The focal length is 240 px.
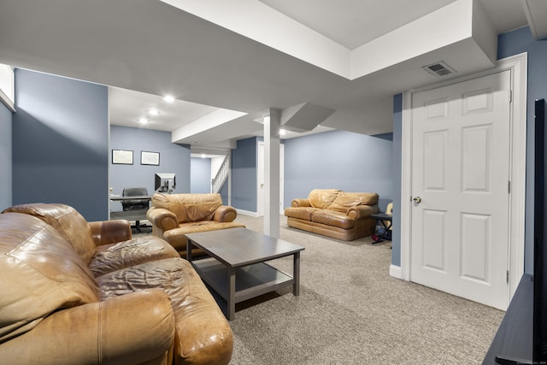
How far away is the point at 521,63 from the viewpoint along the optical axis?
6.62ft

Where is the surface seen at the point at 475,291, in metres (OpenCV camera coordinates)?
(1.86, 1.00, 2.25)

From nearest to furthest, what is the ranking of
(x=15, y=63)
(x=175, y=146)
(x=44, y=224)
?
1. (x=44, y=224)
2. (x=15, y=63)
3. (x=175, y=146)

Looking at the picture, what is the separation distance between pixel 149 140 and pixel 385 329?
6.65 metres

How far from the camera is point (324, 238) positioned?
182 inches

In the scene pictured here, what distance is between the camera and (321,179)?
6.48 metres

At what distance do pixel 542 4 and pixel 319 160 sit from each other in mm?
5022

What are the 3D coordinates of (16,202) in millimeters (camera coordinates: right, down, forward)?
(-3189, 244, 3041)

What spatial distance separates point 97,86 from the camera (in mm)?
3596

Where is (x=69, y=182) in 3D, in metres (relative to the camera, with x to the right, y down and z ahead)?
(-2.82, 0.00, 3.38)

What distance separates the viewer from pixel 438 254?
2.49m

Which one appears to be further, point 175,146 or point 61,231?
point 175,146

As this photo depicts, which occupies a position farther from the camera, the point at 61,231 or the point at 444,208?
the point at 444,208

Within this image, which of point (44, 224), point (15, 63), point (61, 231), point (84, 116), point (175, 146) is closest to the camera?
point (44, 224)

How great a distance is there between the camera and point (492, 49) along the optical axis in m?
2.04

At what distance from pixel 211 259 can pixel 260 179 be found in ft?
15.2

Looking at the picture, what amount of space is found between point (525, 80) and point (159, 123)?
6.24m

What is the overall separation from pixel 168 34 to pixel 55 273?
158 centimetres

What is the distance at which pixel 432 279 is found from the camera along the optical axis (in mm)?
2521

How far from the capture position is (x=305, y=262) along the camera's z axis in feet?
10.7

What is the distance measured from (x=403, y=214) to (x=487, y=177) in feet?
2.70

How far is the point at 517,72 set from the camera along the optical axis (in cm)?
204

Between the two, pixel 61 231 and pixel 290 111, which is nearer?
pixel 61 231
